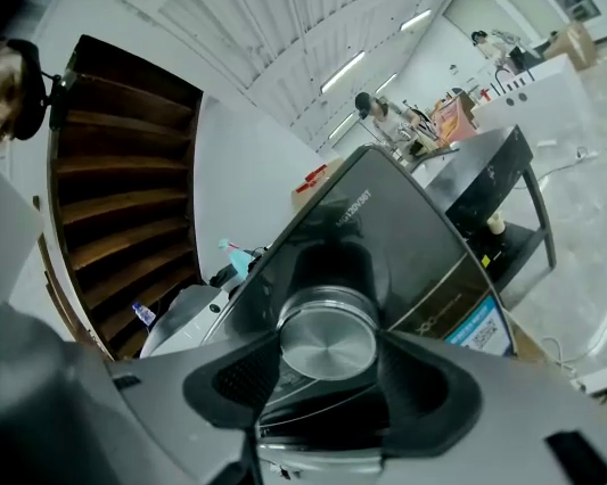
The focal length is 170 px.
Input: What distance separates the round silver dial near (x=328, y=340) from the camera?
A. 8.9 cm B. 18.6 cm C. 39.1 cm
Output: A
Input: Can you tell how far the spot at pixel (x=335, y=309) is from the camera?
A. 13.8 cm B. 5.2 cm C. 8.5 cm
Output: C
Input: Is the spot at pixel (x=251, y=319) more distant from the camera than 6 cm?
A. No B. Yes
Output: B
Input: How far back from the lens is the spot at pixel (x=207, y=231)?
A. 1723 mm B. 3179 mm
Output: A
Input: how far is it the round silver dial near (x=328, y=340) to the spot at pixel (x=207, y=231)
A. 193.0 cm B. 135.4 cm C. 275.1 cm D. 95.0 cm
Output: A
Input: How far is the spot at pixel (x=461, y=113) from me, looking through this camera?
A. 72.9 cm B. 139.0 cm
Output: B
